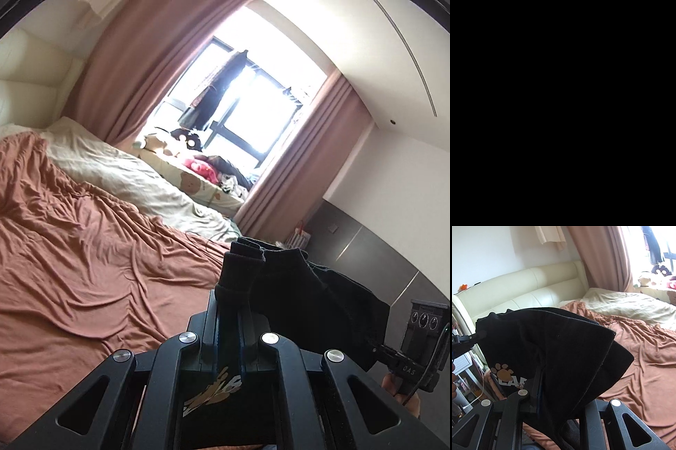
**Question:** the depth at the spot at 598,237 (centimetres)? Format: JSON
**Answer:** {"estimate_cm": 113.6}

**Question:** the depth at the spot at 479,310 (centimetres)? Format: JSON
**Answer:** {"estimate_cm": 86.6}

**Question:** the depth at the spot at 620,261 (centimetres)? Format: JSON
**Answer:** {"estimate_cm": 114.1}

**Question:** the depth at the spot at 496,273 (centimetres)? Format: JSON
**Answer:** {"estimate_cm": 106.0}

**Question:** the depth at the spot at 546,284 (centimetres)? Format: JSON
**Answer:** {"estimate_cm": 136.4}

**Question:** the depth at the spot at 548,244 (centimetres)? Format: JSON
**Answer:** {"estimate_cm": 139.8}

